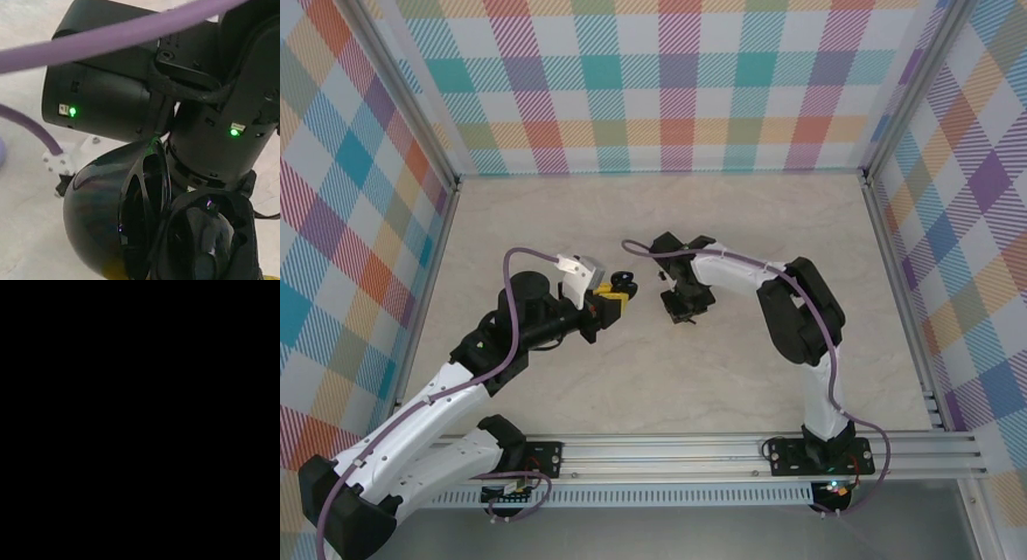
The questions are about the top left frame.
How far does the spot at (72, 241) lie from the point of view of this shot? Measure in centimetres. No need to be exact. 7 centimetres.
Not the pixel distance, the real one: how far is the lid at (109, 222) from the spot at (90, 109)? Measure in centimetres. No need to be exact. 14 centimetres.
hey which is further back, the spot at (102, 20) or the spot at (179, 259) The spot at (102, 20).
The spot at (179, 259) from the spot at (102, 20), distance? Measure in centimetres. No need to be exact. 16 centimetres.
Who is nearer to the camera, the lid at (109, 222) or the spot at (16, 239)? The lid at (109, 222).
